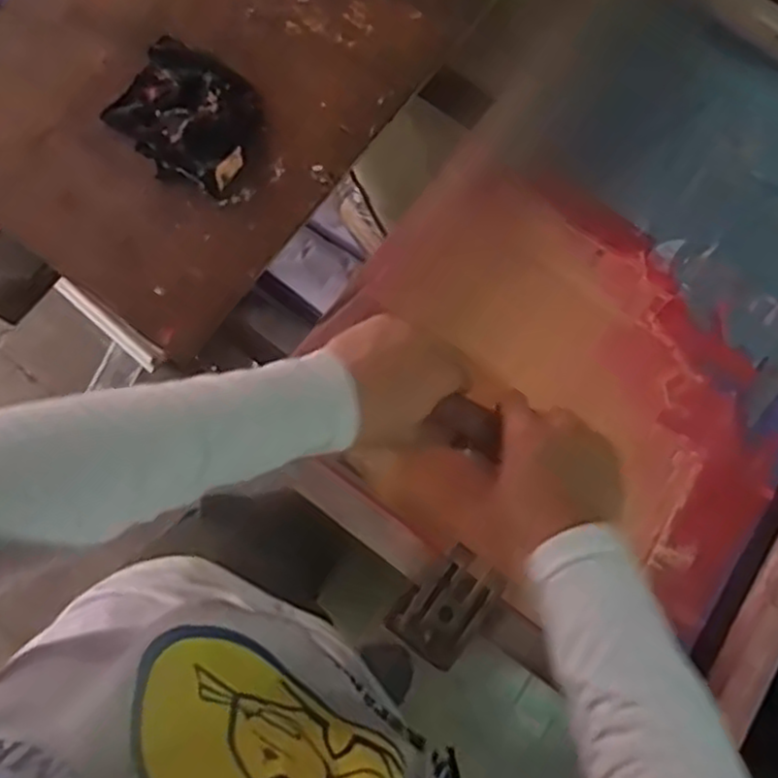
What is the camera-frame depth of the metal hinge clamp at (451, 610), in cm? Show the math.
Edges: (481, 564), (408, 651)
Real span across the view ≈ 8.8 cm
Span in the image = √((481 − 408)² + (651 − 564)²) = 114 px
Focal length ≈ 720 px
Distance from the camera = focal length × real span ÷ span in the image = 720 × 8.8 ÷ 114 = 55.6 cm
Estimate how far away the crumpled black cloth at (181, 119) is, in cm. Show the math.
Edges: (107, 106), (231, 197)
Real span across the view ≈ 14.9 cm
Span in the image = √((231 − 107)² + (197 − 106)²) = 154 px
Distance from the camera = focal length × real span ÷ span in the image = 720 × 14.9 ÷ 154 = 69.7 cm
